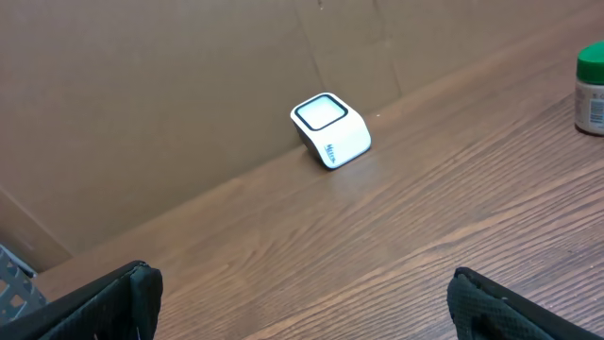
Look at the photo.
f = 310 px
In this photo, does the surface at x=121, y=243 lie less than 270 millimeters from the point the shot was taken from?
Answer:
no
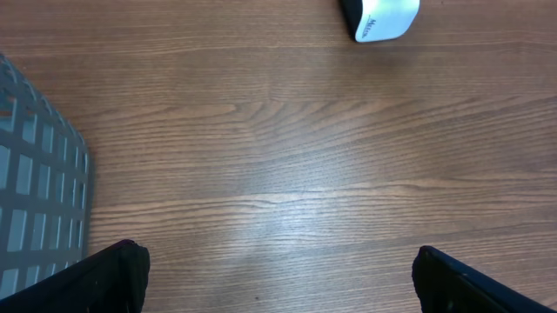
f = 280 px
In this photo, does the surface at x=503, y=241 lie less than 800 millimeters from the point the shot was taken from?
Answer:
yes
